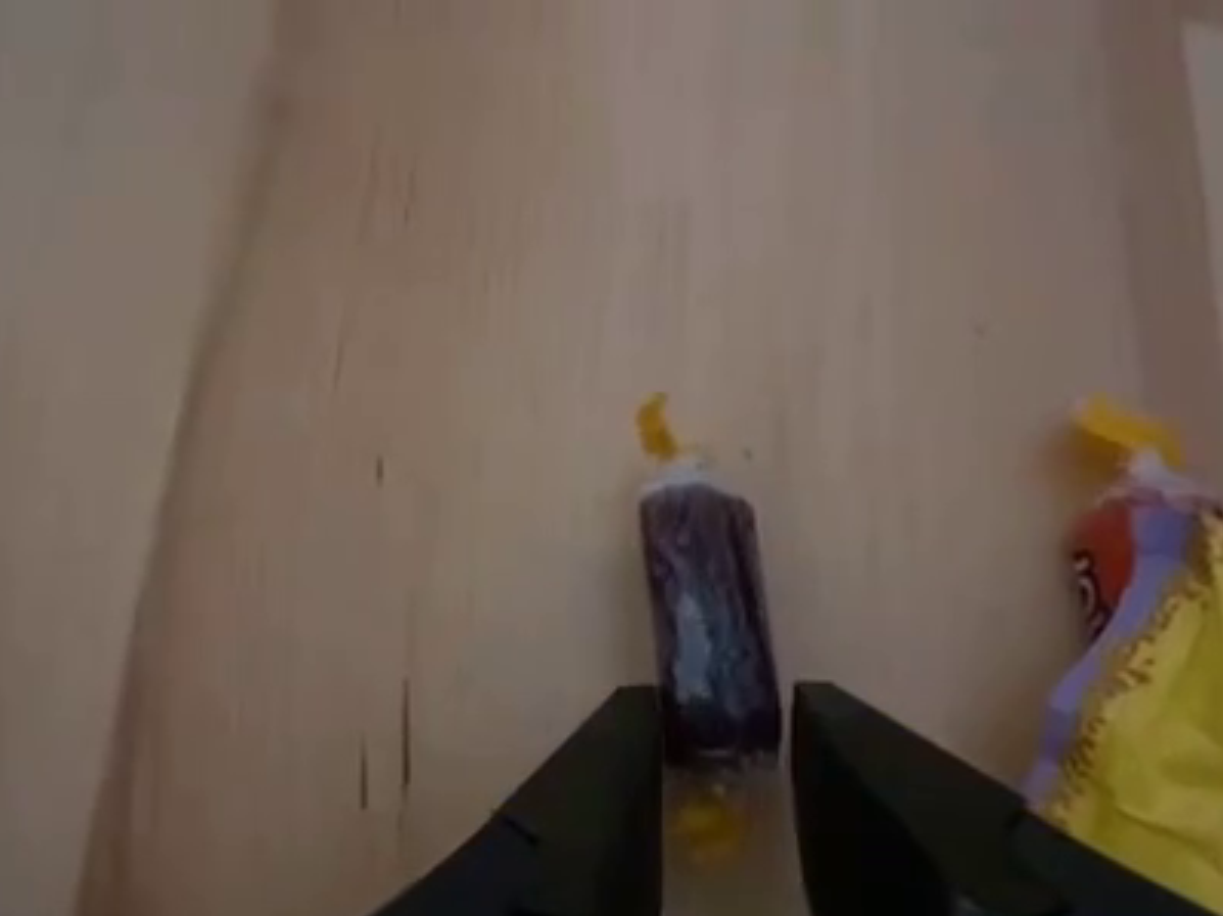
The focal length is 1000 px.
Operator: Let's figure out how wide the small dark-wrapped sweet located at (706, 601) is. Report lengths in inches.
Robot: Probably around 0.5 inches.
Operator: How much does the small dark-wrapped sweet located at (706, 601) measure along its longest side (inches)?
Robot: Around 1.8 inches long.
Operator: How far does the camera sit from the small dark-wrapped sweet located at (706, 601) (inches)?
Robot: It's roughly 4.3 inches from the lens.
